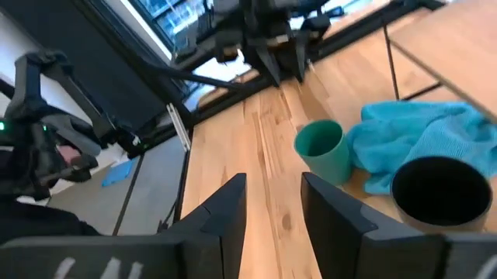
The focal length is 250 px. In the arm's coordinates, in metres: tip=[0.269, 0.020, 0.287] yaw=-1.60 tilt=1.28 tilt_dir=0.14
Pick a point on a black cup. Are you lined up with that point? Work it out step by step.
Black cup: at (439, 193)
Going straight down, the gripper lands: below the picture
Offset right in the picture ≈ 0.105 m
Offset up in the picture ≈ 0.101 m
Picture right, in the arm's axes = (cos(yaw), sin(yaw)) = (cos(-1.60), sin(-1.60)) = (-0.029, -1.000)
Picture up, in the arm's axes = (-sin(yaw), cos(yaw)) = (1.000, -0.029)
Move = offset right * picture right + offset up * picture up = 0.105 * (-0.029, -1.000) + 0.101 * (1.000, -0.029) = (0.098, -0.108) m
Target = tip + move = (0.269, 0.020) + (0.098, -0.108) = (0.367, -0.088) m
Length of the move = sqrt(0.098^2 + (-0.108)^2) = 0.146 m
Lined up (within 0.02 m)? 0.146 >= 0.02, so no
